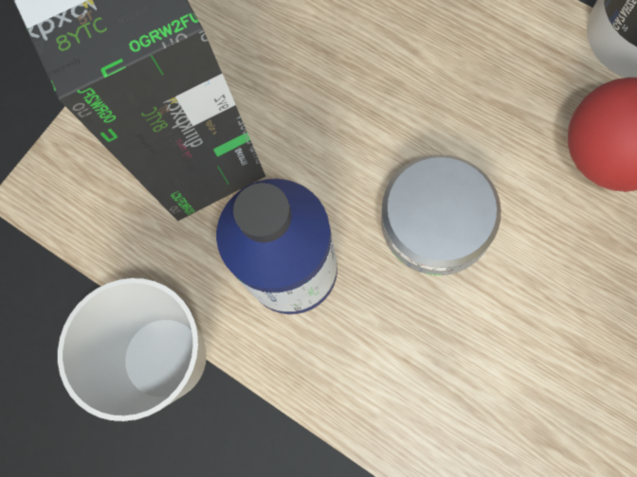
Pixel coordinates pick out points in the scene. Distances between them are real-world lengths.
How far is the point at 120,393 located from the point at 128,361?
35 mm

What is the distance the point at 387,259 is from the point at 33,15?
0.921 ft

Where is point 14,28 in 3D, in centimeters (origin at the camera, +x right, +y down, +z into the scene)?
(-25.9, -17.9, 56.4)

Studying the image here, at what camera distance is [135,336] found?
0.481 m

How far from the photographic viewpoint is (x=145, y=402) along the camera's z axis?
442 mm

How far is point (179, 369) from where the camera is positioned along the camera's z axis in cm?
47.2

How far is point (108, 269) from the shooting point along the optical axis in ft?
1.642

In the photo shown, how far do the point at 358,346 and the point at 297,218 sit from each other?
0.143m

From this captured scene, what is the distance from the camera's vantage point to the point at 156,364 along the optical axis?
47.4cm

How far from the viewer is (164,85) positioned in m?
0.343

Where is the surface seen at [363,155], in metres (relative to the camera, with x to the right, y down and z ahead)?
(0.036, -0.065, 0.510)

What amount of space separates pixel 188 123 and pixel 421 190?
172 mm

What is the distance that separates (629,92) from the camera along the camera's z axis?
0.431m

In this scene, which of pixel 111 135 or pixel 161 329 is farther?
pixel 161 329

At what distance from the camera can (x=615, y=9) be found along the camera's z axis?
0.469 meters
